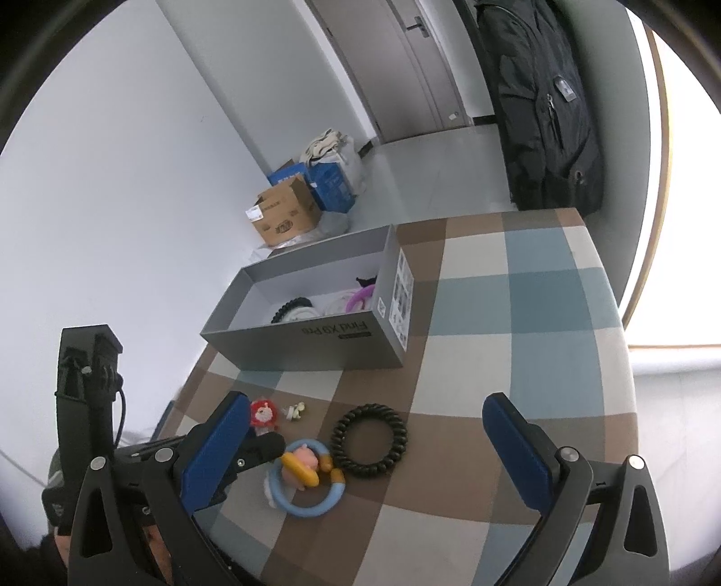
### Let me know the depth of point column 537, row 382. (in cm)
14.9 cm

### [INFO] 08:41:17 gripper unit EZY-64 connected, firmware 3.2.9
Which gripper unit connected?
EZY-64

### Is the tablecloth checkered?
Yes, it has a checkered pattern.

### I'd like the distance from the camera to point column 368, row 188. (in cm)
160.0 cm

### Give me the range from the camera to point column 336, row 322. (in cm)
17.4 cm

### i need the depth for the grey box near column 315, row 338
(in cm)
19.2 cm

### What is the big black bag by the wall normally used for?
It is used for carrying and storing belongings.

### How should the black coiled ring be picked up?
Pinch its rim gently

